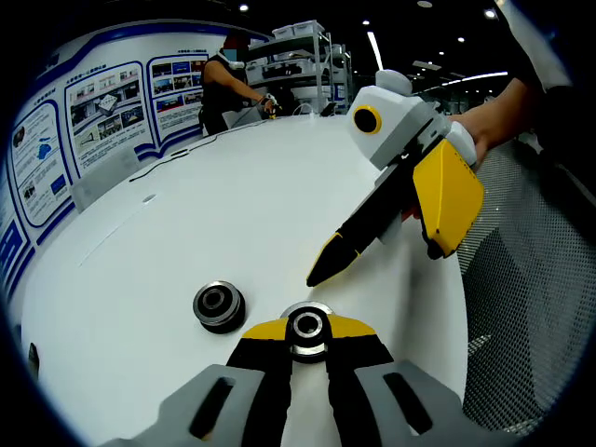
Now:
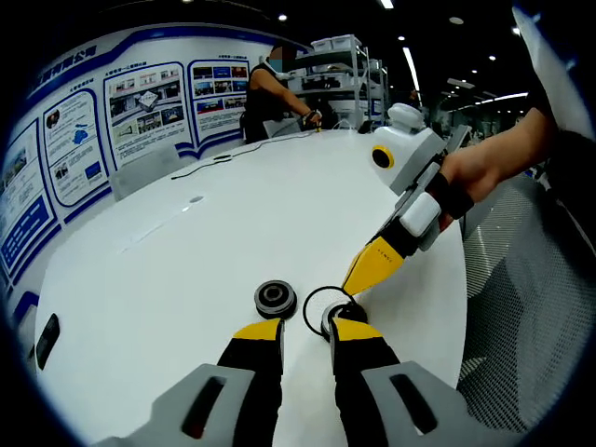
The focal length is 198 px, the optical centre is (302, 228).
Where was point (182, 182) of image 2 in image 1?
[139, 182]
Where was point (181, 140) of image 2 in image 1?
[142, 141]
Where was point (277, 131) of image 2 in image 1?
[235, 122]
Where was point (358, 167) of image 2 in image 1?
[320, 150]
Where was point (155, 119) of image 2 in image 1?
[116, 123]
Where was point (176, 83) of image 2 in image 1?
[135, 83]
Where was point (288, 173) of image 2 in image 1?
[243, 160]
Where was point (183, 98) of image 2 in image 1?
[143, 97]
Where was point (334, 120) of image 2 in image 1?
[295, 105]
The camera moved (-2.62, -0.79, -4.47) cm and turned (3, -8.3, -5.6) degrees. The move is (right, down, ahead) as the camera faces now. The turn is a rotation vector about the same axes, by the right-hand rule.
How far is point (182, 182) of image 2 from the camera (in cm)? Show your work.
Same point in image 1: (139, 182)
Lens distortion: too large to triangulate
Depth by eye ≈ 66.6 cm
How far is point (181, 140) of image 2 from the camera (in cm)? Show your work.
Same point in image 1: (142, 141)
Lens distortion: too large to triangulate
Depth by eye ≈ 172.9 cm
